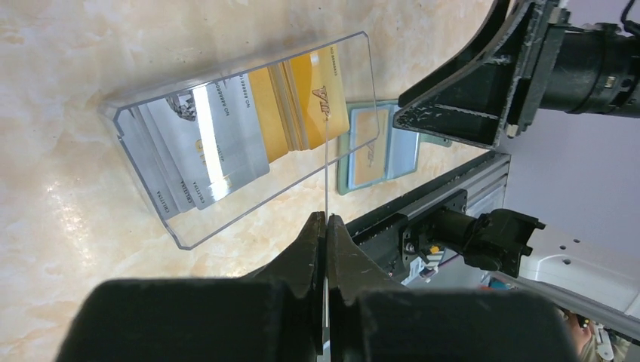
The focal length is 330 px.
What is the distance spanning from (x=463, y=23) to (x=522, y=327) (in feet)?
1.76

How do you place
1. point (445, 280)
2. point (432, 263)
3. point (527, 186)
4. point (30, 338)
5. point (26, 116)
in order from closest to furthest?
point (26, 116)
point (30, 338)
point (432, 263)
point (445, 280)
point (527, 186)

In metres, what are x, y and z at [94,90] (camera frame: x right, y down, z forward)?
(-0.147, -0.058, 0.205)

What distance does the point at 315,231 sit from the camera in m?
0.12

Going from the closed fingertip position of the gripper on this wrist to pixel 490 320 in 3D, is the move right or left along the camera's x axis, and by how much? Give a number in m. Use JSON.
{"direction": "right", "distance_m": 0.016}

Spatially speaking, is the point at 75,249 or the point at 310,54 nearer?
the point at 75,249

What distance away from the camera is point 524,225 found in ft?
1.46

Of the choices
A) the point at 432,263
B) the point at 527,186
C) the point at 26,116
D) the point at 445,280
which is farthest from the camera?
the point at 527,186

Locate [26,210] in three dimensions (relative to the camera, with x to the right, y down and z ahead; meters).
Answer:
(-0.182, 0.018, 0.196)

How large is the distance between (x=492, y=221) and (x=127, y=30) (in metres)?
0.48

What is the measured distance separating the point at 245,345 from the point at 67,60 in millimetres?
236

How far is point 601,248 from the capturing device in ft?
1.30

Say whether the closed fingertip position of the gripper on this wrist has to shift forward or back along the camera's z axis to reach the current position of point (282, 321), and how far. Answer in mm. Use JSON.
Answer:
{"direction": "back", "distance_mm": 113}

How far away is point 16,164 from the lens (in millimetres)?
189

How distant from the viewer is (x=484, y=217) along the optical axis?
1.589 ft

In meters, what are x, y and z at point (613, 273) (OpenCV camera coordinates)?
(0.329, 0.105, 0.368)

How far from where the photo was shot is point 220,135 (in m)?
0.24

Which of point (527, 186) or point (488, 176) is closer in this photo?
point (488, 176)

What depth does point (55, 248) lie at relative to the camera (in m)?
0.21

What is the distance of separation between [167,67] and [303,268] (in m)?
0.21

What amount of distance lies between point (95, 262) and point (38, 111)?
0.11m

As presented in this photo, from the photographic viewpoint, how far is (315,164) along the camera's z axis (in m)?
0.35

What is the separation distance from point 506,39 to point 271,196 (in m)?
0.23

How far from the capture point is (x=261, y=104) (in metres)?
0.28

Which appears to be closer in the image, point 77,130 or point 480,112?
point 77,130

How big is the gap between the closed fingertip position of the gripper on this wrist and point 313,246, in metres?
0.05

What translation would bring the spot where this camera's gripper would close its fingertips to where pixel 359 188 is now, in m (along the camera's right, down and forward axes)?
(0.042, -0.011, 0.251)
